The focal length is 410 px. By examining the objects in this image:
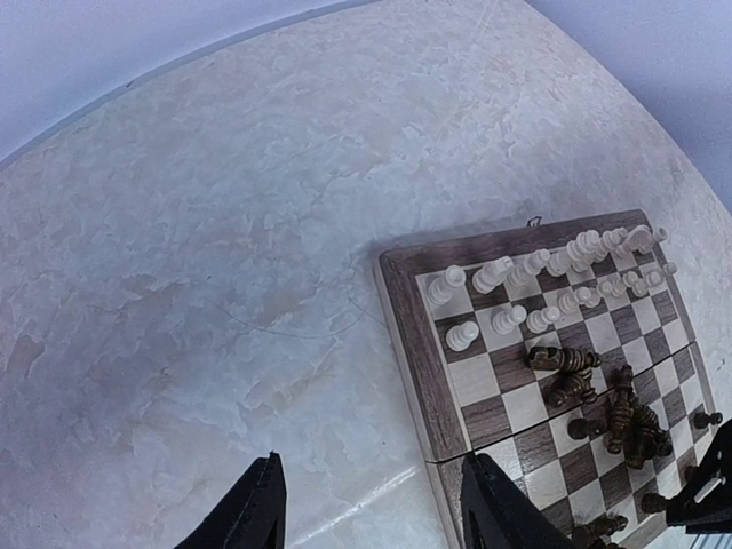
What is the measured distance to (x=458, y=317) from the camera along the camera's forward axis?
0.266m

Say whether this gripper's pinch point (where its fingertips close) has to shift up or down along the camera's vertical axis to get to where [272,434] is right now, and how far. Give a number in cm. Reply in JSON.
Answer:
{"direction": "down", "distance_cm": 5.1}

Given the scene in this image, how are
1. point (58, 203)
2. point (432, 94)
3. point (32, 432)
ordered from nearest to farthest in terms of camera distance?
point (32, 432)
point (58, 203)
point (432, 94)

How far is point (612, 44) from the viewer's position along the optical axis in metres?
0.507

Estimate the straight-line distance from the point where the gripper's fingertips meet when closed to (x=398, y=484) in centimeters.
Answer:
17.2

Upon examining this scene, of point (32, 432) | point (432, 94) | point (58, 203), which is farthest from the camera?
point (432, 94)

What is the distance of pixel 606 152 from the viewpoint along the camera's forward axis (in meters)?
0.403

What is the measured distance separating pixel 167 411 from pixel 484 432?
20.6 centimetres

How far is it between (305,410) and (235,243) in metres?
0.129

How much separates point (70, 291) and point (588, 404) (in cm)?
39.0

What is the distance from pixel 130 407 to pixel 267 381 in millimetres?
97

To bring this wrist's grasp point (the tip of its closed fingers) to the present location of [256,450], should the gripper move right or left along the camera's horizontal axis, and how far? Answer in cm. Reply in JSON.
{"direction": "left", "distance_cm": 7.2}

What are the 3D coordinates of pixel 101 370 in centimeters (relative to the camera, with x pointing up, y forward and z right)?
(-6.5, 23.3, -18.5)

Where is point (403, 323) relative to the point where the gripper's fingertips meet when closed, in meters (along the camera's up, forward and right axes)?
(0.020, 0.163, 0.022)

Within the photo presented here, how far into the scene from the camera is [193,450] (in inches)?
8.96

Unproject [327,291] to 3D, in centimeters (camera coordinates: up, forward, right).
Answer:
(-1.1, 28.3, -2.8)

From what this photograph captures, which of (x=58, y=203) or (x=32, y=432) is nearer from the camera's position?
(x=32, y=432)

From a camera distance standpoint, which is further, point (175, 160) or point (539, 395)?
point (175, 160)

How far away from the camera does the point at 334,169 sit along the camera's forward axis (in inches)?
12.71

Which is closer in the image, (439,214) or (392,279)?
(392,279)

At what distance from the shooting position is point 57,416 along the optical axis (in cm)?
21.4

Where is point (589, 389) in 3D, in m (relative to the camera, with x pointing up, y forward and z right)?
(-0.081, 0.251, 0.158)

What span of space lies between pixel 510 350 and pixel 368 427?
109mm

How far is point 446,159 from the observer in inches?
13.71

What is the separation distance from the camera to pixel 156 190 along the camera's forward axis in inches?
11.41

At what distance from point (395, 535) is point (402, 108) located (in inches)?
14.10

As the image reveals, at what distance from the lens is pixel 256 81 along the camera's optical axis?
1.144 feet
